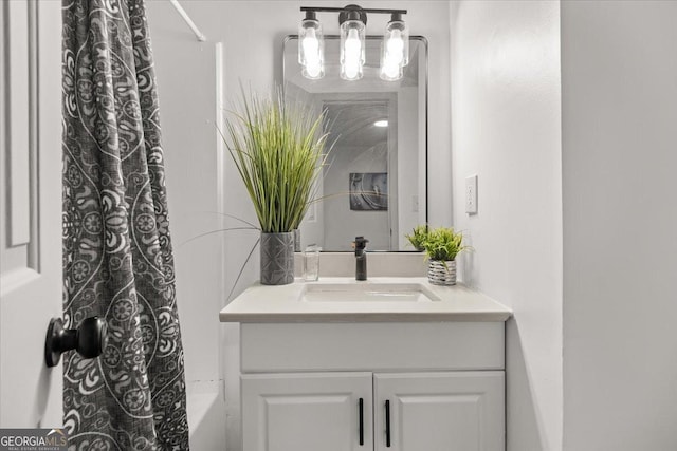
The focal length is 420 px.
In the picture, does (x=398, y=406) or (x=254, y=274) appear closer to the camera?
(x=398, y=406)

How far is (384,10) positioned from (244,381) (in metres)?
1.45

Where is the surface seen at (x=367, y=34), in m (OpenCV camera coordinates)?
(0.12, -0.79, 1.72)

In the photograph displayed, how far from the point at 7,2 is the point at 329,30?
4.69 ft

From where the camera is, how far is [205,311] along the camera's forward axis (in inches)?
63.5

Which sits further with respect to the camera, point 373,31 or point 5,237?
point 373,31

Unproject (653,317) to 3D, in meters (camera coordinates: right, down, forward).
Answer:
(0.65, 0.19, 0.85)

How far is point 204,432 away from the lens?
4.66 ft

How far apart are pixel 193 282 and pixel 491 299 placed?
1.09 metres

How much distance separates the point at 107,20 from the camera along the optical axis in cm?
91

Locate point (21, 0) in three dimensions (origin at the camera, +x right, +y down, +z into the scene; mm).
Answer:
(-345, -246, 454)

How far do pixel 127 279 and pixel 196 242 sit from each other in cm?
78

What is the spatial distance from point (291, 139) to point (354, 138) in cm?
32

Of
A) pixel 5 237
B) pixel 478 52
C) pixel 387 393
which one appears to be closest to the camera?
pixel 5 237

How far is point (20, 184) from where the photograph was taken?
448 millimetres

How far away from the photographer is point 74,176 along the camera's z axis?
0.83 metres

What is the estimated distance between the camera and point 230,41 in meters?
1.68

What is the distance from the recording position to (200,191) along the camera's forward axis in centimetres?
161

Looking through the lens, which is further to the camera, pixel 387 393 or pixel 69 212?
pixel 387 393

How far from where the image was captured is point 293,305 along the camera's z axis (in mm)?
1177

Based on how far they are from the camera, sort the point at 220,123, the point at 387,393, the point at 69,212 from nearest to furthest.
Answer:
the point at 69,212, the point at 387,393, the point at 220,123

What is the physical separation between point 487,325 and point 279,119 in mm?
955

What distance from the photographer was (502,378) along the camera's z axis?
111cm
